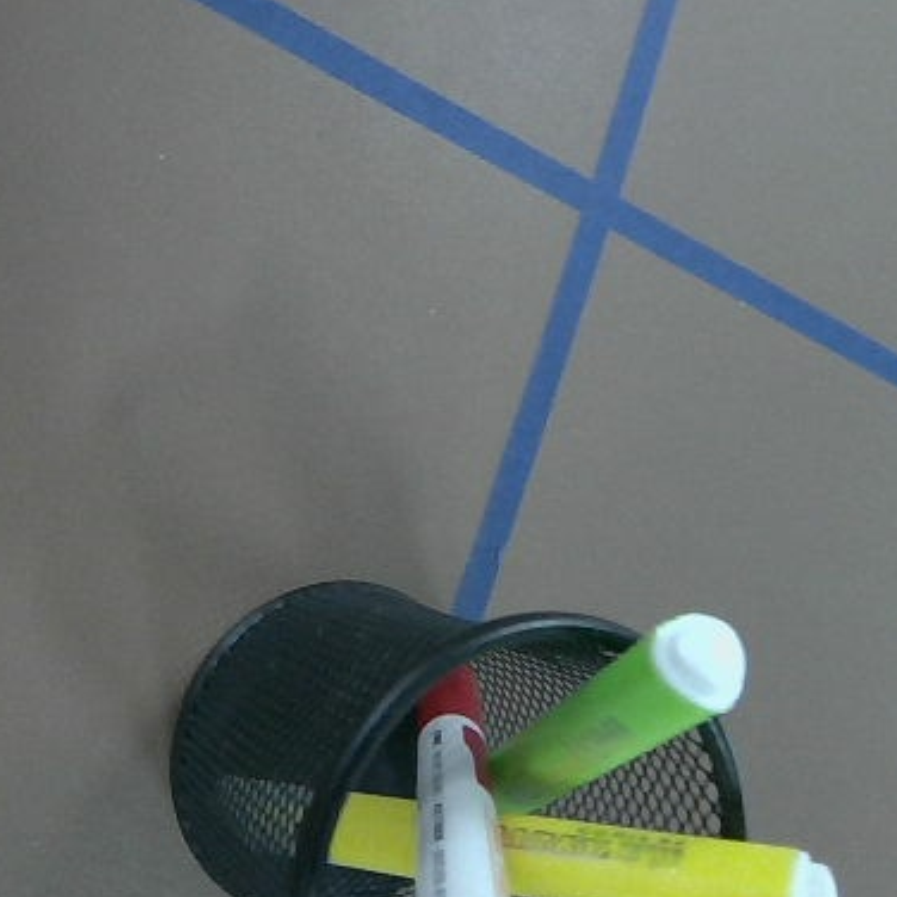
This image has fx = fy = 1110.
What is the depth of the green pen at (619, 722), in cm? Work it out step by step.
True size ≈ 1.4 cm
Endpoints: (595, 676), (637, 756)
Size in the image = √((637 − 595)² + (756 − 676)²) = 90 px
Depth = focal length × true size ÷ size in the image = 1110 × 1.4 ÷ 90 = 17.3 cm
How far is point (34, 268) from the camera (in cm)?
24.7
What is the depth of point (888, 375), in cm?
35.3
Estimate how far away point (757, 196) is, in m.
0.33
